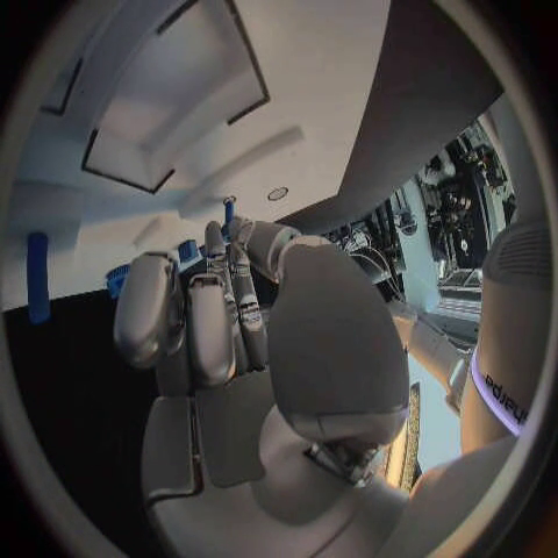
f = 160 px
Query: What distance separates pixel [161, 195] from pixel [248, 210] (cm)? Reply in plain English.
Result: Pixel [248, 210] lies at a distance from pixel [161, 195] of about 9.6 centimetres.
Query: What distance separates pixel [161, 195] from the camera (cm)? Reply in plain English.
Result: The range from the camera to pixel [161, 195] is 8.9 centimetres.
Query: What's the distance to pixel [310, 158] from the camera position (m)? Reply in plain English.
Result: The depth of pixel [310, 158] is 0.122 metres.
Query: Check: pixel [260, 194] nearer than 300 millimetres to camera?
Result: yes
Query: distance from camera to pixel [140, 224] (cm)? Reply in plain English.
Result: Pixel [140, 224] appears at a camera distance of 10.1 centimetres.
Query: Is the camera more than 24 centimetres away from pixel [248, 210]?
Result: no
